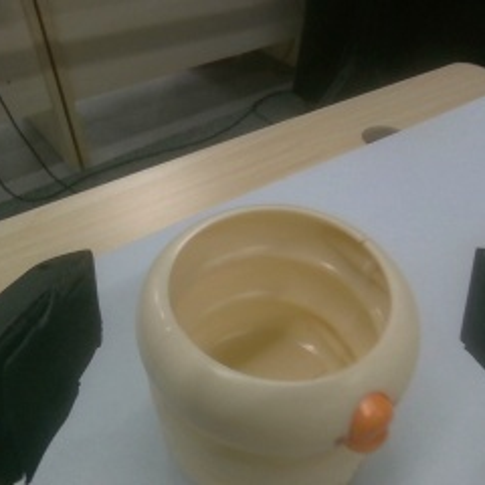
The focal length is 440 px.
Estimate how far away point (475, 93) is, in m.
0.529
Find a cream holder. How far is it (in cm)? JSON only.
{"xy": [277, 332], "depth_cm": 23.9}
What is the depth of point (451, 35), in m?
1.131
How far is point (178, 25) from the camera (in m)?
1.452
